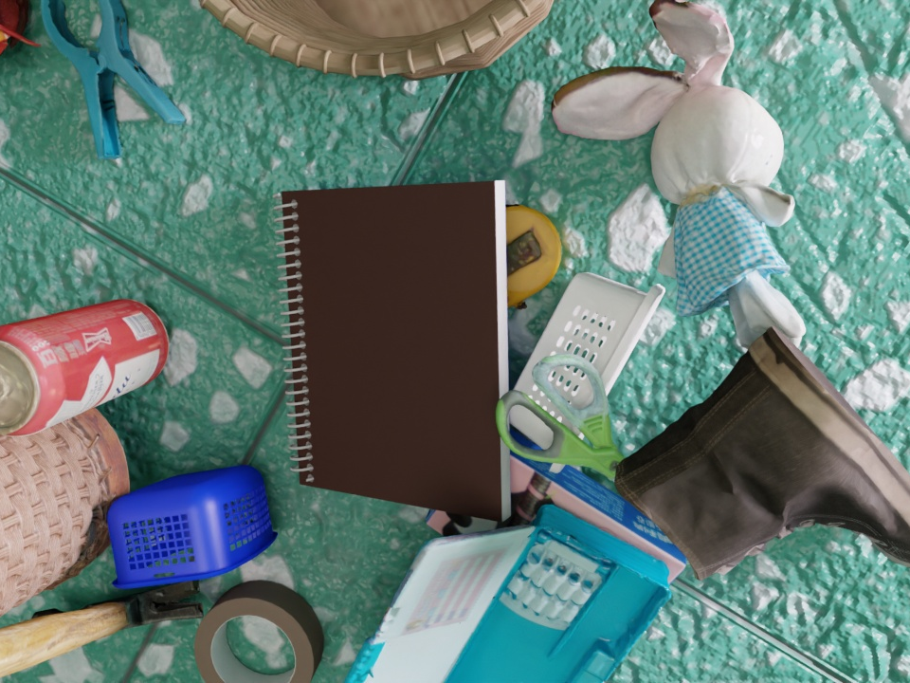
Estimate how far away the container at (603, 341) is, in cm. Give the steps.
Edges: (622, 283), (534, 443)
Real span ≈ 11.7 cm
Apparent span = sqrt((622 - 534)^2 + (443 - 283)^2) = 183 px
Focal length ≈ 870 px
Distance = focal length * real span / apparent span = 870 * 11.7 / 183 = 55.6 cm
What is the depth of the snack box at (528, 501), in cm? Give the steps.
Edges: (427, 513), (685, 567)
Real span ≈ 17.9 cm
Apparent span = sqrt((685 - 427)^2 + (567 - 513)^2) = 264 px
Distance = focal length * real span / apparent span = 870 * 17.9 / 264 = 59.0 cm
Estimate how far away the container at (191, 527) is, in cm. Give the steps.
Edges: (110, 540), (270, 514)
Real span ≈ 11.3 cm
Apparent span = sqrt((270 - 110)^2 + (540 - 514)^2) = 162 px
Distance = focal length * real span / apparent span = 870 * 11.3 / 162 = 60.7 cm
